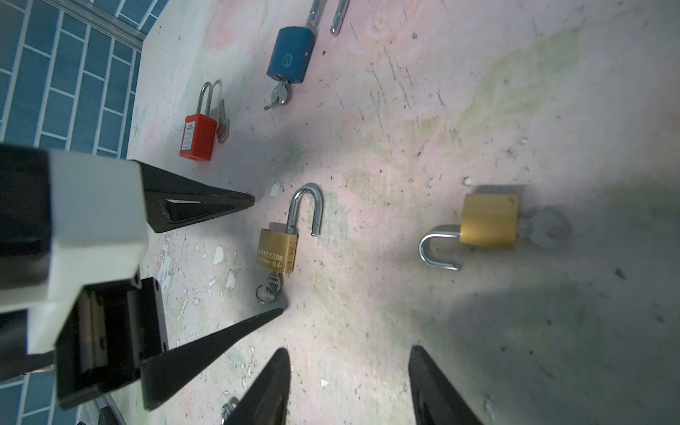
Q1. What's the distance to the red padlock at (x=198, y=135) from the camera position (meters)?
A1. Approximately 0.269 m

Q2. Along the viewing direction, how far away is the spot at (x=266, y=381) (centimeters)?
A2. Approximately 7.5 cm

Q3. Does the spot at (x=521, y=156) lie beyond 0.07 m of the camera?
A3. Yep

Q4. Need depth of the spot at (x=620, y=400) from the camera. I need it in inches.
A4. Approximately 3.1 in

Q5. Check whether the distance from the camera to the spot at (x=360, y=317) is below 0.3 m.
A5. Yep

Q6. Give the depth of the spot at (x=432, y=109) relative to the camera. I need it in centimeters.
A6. Approximately 12.6 cm

